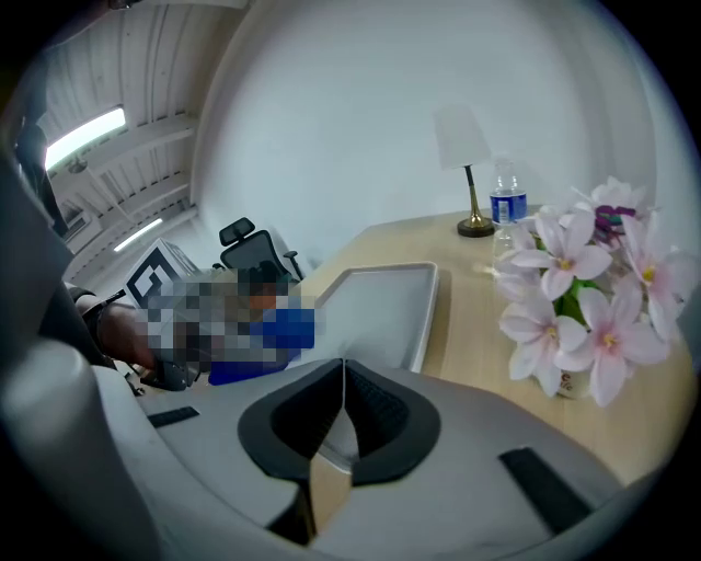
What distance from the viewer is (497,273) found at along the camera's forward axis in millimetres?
258

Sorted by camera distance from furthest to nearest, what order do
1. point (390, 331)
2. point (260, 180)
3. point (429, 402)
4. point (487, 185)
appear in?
1. point (260, 180)
2. point (487, 185)
3. point (390, 331)
4. point (429, 402)

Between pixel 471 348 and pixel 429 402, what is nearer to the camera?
pixel 429 402

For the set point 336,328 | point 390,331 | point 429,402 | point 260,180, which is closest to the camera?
point 429,402

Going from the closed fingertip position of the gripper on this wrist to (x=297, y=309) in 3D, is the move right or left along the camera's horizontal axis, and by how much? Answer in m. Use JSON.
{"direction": "left", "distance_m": 0.056}

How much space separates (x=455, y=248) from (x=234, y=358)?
0.535 m

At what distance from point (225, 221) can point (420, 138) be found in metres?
2.974

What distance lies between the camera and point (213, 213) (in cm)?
250.2

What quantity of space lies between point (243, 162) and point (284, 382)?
198.9cm

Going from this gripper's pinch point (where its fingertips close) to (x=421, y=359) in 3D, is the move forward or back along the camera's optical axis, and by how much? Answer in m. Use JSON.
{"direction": "forward", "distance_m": 0.091}

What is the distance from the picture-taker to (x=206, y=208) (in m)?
2.641

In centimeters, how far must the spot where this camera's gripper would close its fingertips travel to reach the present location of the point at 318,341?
21.8

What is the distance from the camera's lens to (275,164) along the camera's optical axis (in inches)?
43.64

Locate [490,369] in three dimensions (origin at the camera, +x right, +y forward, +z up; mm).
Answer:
(178, 152, -114)

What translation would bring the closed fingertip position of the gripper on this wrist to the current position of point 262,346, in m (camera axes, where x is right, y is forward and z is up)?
(-0.085, 0.055, -0.022)

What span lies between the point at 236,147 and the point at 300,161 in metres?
1.003

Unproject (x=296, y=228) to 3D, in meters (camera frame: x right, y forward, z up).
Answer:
(-0.448, 1.394, 0.439)

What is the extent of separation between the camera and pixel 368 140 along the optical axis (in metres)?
0.700

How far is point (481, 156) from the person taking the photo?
11.56 inches

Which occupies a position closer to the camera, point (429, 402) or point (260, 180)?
point (429, 402)

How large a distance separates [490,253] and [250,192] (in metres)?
1.987

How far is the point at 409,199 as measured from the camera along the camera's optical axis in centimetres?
77.2

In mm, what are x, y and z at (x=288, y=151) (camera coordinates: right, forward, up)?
(-418, 979, 906)

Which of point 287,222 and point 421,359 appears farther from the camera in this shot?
point 287,222

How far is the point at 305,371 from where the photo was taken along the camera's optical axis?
84mm

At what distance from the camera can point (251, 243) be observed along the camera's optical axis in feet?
4.830

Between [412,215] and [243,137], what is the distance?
1658mm
